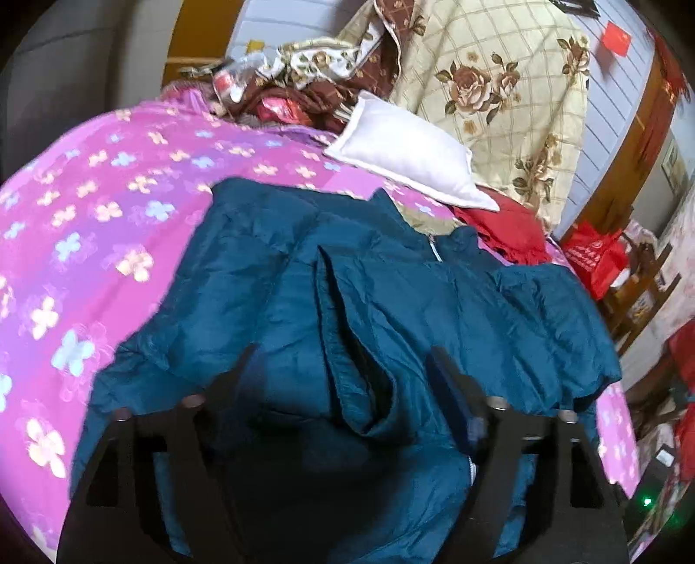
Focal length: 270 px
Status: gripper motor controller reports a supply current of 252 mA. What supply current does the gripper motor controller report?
The gripper motor controller reports a supply current of 252 mA.
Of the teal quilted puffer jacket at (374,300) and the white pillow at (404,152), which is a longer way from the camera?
Looks like the white pillow.
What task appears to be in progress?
It appears that a jacket is being folded on a bed.
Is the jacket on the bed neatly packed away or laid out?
The jacket is laid out on the bed, with part of it folded over.
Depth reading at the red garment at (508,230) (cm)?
Depth: 54.6 cm.
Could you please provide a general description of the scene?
A garment is spread out on a bed covered with a floral sheet, with two dark gripper devices in the foreground. Behind it are assorted fabrics and a small cushion, and further items are cluttered along the right side of the room.
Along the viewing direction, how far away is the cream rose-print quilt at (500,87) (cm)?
The cream rose-print quilt at (500,87) sits about 60.1 cm away.
